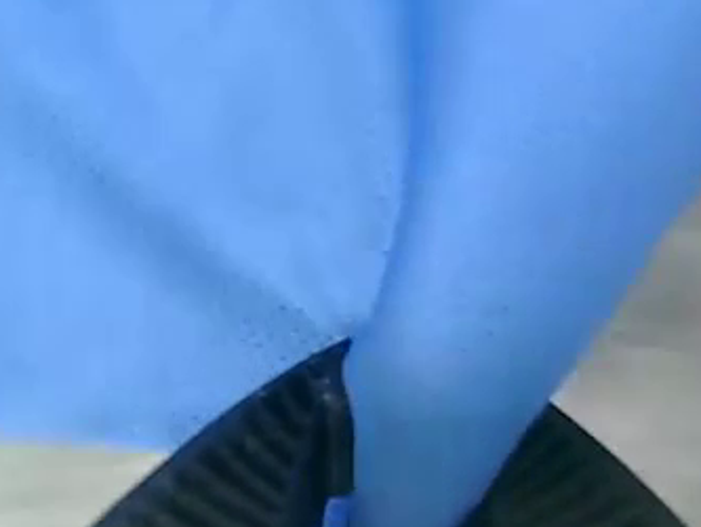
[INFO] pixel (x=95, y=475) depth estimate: 192 millimetres
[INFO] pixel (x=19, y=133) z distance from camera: 147 millimetres
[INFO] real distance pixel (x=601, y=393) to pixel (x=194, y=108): 83 millimetres
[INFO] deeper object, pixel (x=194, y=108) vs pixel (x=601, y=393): pixel (x=601, y=393)
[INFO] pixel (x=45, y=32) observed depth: 139 millimetres
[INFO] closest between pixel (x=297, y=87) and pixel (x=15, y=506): pixel (x=297, y=87)
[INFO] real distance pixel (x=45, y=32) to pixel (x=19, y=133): 17 millimetres
